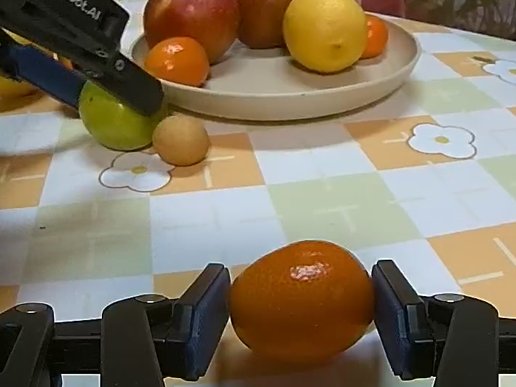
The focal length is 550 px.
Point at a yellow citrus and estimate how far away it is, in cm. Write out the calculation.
Pixel: (323, 26)
Edges: (282, 29), (366, 29)
Apparent span = 366 - 282 = 84 px
True span ≈ 5.5 cm
Depth = focal length × true span / apparent span = 550 × 5.5 / 84 = 36.0 cm
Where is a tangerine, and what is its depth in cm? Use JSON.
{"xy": [303, 302], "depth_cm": 12.5}
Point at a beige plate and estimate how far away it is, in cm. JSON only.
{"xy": [250, 95], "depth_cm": 27.9}
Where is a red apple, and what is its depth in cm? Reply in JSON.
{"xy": [201, 10], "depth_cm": 34.2}
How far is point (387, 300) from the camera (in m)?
0.12
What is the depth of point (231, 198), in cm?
24.5
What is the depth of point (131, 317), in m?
0.09
